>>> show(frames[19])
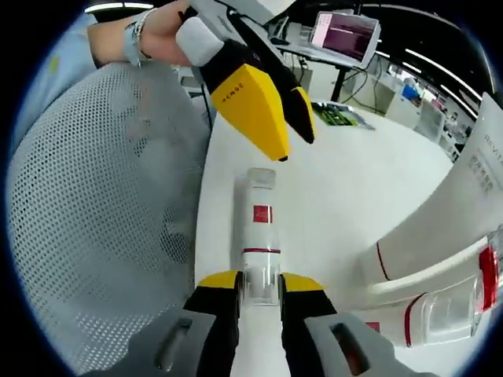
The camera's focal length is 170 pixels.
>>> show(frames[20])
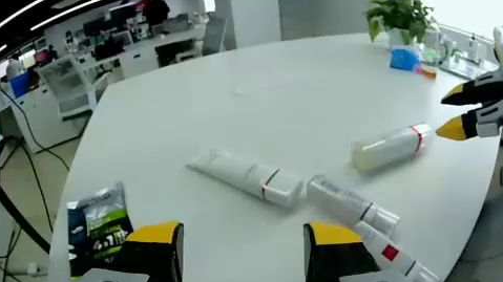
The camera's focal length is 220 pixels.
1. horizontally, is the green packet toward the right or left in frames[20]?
left
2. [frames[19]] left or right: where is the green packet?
right
